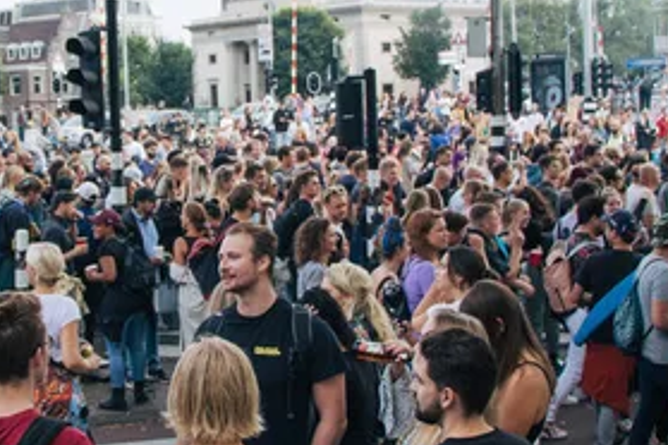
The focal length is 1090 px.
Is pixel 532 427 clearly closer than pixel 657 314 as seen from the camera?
Yes

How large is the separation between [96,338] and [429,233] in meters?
5.53

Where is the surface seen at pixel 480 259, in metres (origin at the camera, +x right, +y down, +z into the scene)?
(0.73, 0.18, 5.67)

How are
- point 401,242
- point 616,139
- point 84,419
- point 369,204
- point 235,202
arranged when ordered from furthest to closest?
point 616,139
point 369,204
point 235,202
point 401,242
point 84,419

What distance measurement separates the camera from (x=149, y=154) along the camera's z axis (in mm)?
21442

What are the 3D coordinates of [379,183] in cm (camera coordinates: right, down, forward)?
(52, -47, 1302)

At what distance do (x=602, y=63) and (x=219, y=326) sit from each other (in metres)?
29.8

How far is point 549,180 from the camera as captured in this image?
1319cm

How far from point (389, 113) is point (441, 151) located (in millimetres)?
23542

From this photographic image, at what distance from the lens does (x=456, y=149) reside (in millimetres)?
22166

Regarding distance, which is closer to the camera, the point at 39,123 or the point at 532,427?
the point at 532,427

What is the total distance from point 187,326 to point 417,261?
303 cm

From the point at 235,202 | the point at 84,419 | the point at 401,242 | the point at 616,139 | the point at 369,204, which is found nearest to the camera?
the point at 84,419

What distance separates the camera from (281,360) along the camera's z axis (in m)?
4.42

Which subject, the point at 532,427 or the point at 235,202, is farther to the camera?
the point at 235,202

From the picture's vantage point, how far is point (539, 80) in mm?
23209

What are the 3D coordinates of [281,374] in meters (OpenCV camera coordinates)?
(-0.21, 0.61, 4.41)

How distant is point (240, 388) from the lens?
3.09m

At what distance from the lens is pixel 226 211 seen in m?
10.2

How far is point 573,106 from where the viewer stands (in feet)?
110

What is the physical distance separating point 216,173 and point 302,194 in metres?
1.77

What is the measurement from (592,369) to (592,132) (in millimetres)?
17073

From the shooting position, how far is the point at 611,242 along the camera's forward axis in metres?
7.79
